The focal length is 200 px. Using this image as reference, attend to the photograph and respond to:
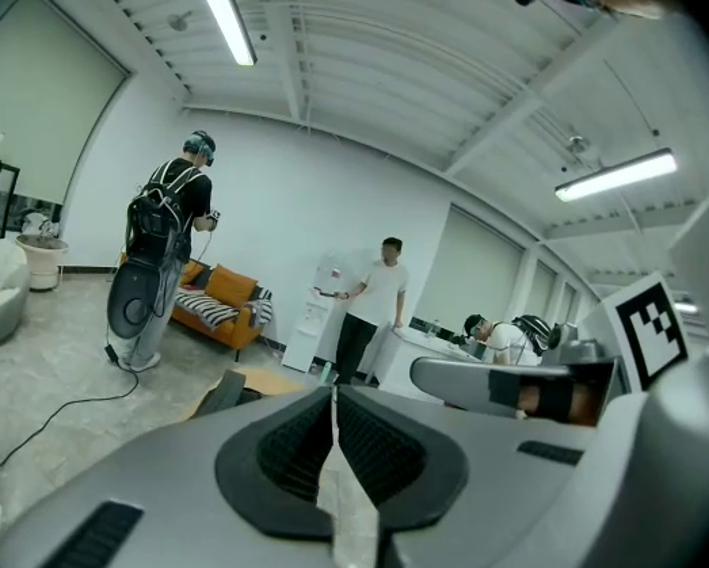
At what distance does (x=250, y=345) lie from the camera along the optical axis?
6.176 ft

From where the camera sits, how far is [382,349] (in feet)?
6.83

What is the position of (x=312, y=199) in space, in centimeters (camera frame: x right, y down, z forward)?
(-44.4, -91.9, 210.3)

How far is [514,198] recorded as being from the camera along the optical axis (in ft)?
6.96

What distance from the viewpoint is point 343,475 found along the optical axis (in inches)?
33.64

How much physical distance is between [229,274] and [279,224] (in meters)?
0.75

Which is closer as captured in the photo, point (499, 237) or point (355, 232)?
point (355, 232)

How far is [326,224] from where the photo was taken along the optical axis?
212.7cm

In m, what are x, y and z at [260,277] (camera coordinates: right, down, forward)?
(-0.996, -0.078, 2.043)

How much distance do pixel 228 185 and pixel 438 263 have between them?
262.2 cm

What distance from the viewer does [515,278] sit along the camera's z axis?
2.55 meters

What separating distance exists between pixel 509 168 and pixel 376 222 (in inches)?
61.20

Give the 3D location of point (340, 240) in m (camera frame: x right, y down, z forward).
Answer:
(-0.141, -0.465, 2.151)

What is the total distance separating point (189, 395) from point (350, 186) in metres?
2.35

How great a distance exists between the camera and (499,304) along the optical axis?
8.255ft

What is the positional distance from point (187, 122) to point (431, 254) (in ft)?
11.91

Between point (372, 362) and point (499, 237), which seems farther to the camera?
point (499, 237)

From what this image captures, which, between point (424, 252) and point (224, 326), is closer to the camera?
point (224, 326)

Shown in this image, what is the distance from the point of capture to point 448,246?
2.39 m

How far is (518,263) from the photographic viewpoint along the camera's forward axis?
256.1 cm

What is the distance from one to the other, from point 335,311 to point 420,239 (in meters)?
1.24
